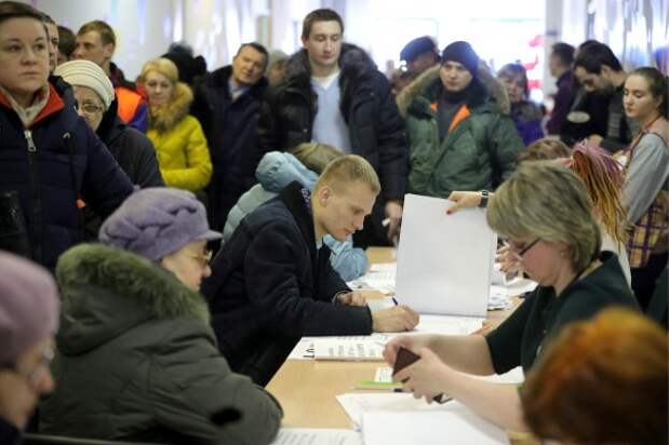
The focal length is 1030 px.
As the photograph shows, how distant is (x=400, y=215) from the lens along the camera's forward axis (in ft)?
16.9

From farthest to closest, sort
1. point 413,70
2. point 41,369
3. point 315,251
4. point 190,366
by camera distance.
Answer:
point 413,70 → point 315,251 → point 190,366 → point 41,369

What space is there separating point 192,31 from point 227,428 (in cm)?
822

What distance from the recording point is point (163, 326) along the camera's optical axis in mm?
2008

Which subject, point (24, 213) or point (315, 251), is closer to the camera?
point (24, 213)

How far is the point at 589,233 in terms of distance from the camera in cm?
219

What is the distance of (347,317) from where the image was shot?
126 inches

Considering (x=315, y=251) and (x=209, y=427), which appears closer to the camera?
(x=209, y=427)

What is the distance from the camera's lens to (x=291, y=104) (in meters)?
5.59

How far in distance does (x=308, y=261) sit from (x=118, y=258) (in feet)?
4.46

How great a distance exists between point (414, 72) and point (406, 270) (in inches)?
146

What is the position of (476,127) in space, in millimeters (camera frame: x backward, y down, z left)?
(-5442, -498, -745)

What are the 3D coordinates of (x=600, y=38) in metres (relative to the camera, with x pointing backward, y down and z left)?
(-10.64, -1.89, -2.73)

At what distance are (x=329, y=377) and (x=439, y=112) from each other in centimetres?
311

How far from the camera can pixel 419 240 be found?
3508 millimetres

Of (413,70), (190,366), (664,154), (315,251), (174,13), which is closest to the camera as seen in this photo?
(190,366)

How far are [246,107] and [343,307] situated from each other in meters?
3.35

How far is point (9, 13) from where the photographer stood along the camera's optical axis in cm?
282

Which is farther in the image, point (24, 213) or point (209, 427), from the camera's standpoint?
point (24, 213)

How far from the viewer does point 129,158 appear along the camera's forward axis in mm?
4000

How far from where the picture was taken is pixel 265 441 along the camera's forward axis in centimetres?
217

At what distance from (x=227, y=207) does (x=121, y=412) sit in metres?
4.45

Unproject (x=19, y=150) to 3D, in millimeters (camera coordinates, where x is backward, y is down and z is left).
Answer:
(-2863, -199, 871)
